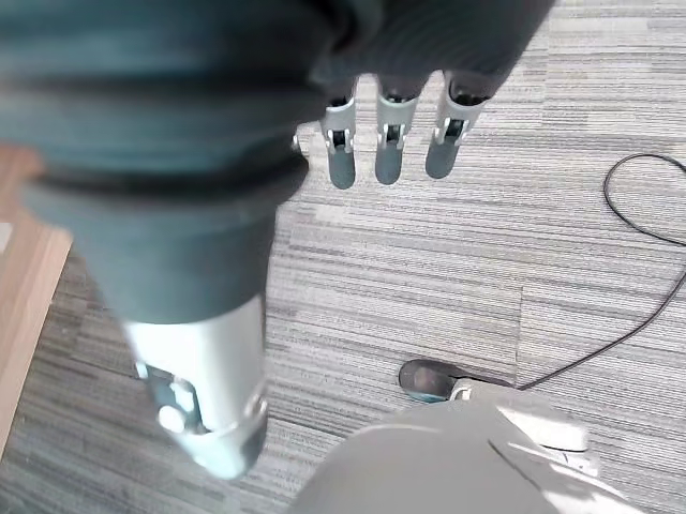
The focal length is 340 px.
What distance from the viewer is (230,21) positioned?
0.143 ft

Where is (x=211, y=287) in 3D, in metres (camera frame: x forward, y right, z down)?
(0.062, -0.021, 0.003)

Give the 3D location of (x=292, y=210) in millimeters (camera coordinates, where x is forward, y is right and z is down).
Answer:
(644, -66, -119)

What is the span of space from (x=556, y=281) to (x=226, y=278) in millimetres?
581

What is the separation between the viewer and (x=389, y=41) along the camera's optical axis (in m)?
0.065

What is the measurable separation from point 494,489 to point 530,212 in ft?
1.801

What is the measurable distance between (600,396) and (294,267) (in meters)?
0.490

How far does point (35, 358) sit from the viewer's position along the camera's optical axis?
68.5 centimetres

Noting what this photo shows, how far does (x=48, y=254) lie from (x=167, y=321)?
823 mm

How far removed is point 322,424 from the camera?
53.7 cm

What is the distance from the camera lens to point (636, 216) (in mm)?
513

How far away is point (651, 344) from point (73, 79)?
653 mm

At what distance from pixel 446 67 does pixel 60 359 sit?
0.831 meters

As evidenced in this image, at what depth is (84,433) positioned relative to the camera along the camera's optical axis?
0.617 meters

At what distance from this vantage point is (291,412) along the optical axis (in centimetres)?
55.1

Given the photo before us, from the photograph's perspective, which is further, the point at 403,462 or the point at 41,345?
the point at 41,345

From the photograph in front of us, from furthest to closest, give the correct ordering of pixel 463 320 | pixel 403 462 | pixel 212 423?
pixel 463 320 → pixel 403 462 → pixel 212 423

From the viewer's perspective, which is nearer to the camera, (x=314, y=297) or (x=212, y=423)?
(x=212, y=423)

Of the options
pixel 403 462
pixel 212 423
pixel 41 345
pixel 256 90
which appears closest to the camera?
pixel 256 90

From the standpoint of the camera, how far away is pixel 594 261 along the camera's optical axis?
0.510m

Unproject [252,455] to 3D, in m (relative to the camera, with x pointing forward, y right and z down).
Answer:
(0.091, -0.020, 0.049)

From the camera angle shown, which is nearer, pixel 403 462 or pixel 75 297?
pixel 403 462

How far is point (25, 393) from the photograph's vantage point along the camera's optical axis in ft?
2.210
